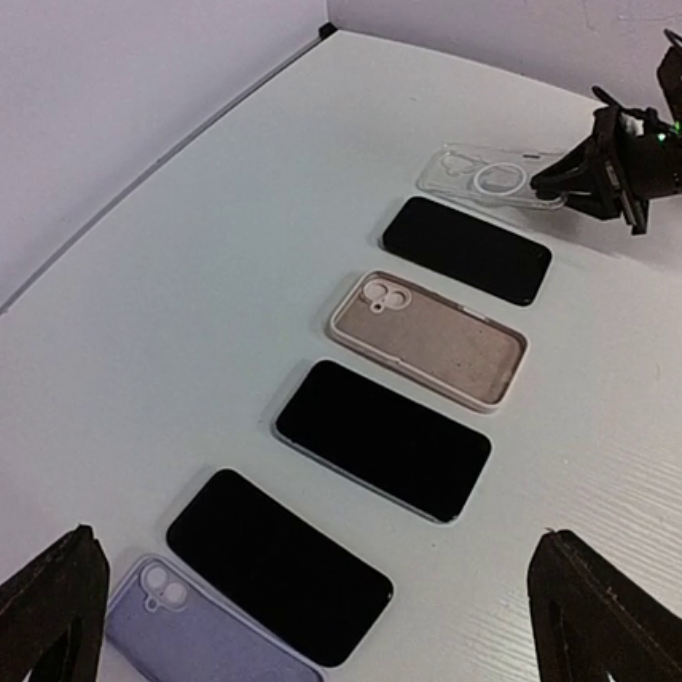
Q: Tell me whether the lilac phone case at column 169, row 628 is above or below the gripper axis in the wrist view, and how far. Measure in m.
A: down: 0.237 m
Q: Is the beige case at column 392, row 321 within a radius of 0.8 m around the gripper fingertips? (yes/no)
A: yes
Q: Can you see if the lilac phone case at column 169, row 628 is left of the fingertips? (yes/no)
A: yes
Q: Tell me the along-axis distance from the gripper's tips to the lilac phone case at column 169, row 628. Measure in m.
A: 0.114 m
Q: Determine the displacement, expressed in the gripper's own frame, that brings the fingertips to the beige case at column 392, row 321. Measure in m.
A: right: 0.056 m, then down: 0.119 m, then forward: 0.323 m
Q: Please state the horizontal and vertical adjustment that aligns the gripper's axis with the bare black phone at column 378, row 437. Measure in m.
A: right: 0.039 m, then down: 0.162 m
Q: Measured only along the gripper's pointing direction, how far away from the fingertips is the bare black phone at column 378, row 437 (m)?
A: 0.230 m
